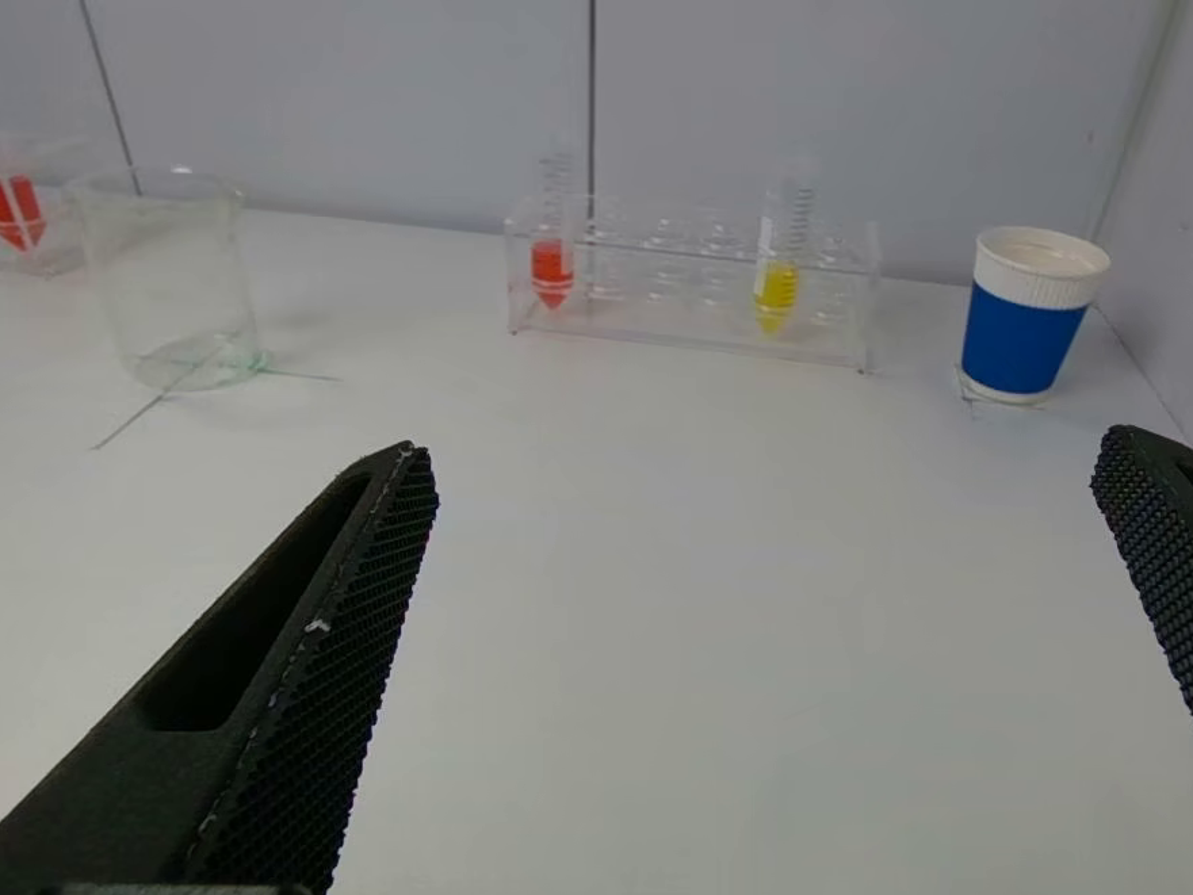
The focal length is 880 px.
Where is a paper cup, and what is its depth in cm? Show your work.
Location: (1036, 266)
Opposite edges: (1022, 402), (1046, 230)
Apparent size = √((1046 - 1022)² + (402 - 230)²) = 174 px
Real size ≈ 10.9 cm
Distance from the camera = focal length · real size / apparent size = 880 · 10.9 / 174 = 55.1 cm
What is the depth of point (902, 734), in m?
0.332
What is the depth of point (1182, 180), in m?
0.578
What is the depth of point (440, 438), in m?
0.473
